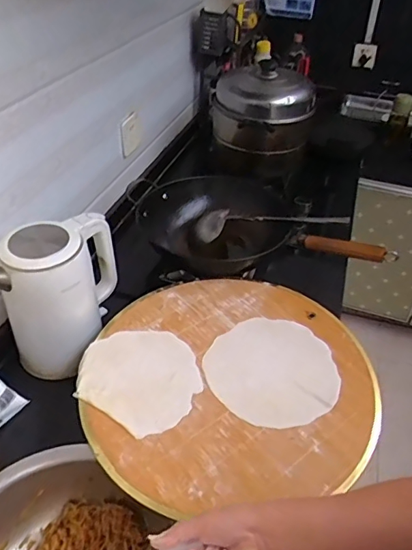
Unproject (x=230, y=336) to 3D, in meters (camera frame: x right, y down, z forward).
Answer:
(0.042, 0.105, 0.816)

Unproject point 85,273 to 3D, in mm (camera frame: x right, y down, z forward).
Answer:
(-203, -2, 805)

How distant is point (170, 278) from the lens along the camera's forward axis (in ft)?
3.471

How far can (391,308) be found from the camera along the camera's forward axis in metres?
1.900

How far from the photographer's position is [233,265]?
91.3 cm

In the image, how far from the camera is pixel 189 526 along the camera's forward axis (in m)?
0.498

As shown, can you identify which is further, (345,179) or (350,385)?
(345,179)

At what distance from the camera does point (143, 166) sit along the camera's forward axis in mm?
1611

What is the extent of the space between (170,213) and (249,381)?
0.482 metres

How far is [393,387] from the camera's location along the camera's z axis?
1.851 m

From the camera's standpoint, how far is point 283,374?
2.480 ft

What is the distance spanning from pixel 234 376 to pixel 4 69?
60.9 centimetres

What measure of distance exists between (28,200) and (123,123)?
0.393 metres

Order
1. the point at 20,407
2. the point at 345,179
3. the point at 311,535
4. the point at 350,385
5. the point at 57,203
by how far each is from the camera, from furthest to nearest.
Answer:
the point at 345,179 → the point at 57,203 → the point at 20,407 → the point at 350,385 → the point at 311,535

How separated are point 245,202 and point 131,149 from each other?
0.338 meters

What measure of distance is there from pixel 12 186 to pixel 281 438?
61.6 cm

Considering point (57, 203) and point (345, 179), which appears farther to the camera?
point (345, 179)

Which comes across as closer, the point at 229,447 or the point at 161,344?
the point at 229,447

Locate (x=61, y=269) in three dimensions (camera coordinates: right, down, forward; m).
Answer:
(-0.221, -0.009, 0.727)

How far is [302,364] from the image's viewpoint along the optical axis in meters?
0.774

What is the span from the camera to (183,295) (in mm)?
894

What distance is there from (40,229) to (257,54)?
1.336m

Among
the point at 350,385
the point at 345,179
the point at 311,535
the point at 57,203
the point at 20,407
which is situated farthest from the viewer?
the point at 345,179
